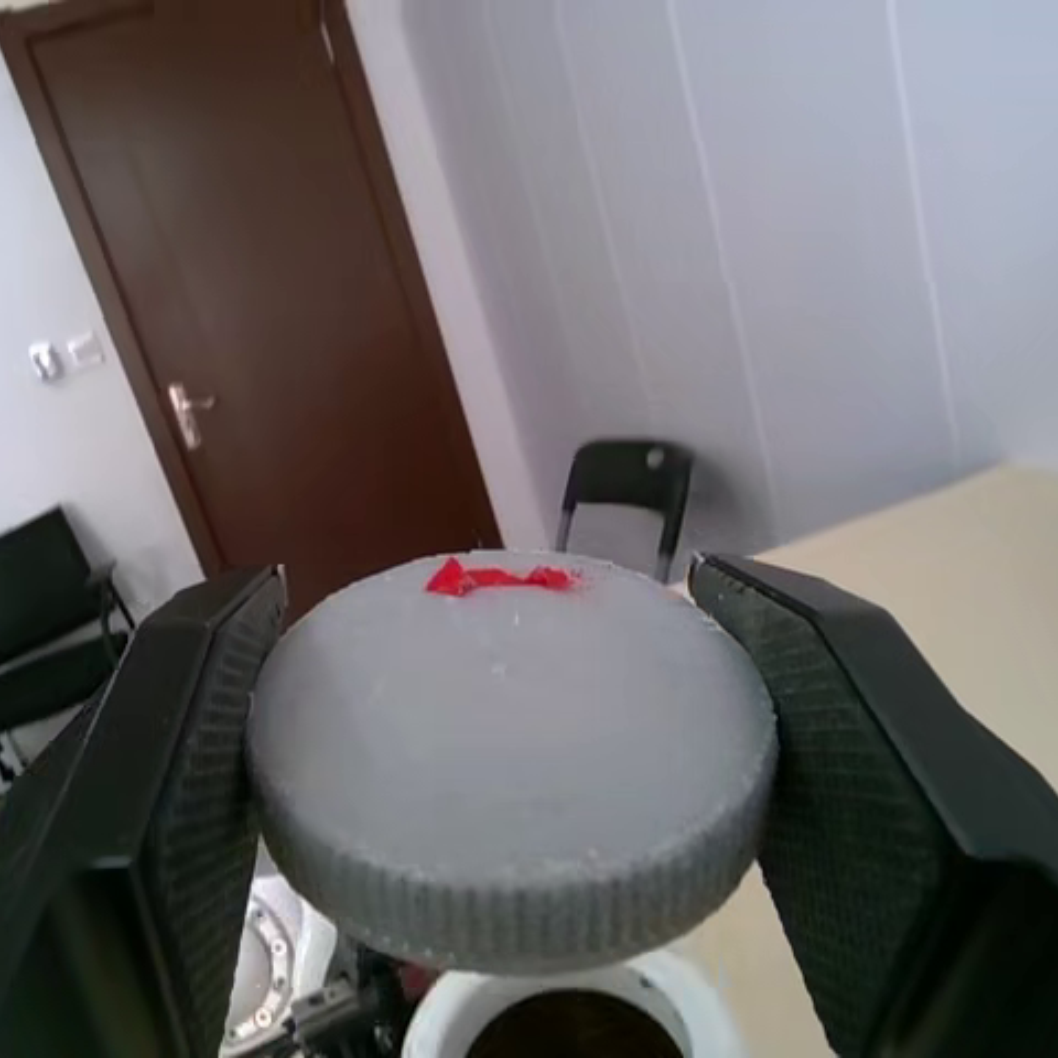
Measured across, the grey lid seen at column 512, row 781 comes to 4.6 centimetres.
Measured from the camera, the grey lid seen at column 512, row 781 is 7.3 centimetres away.
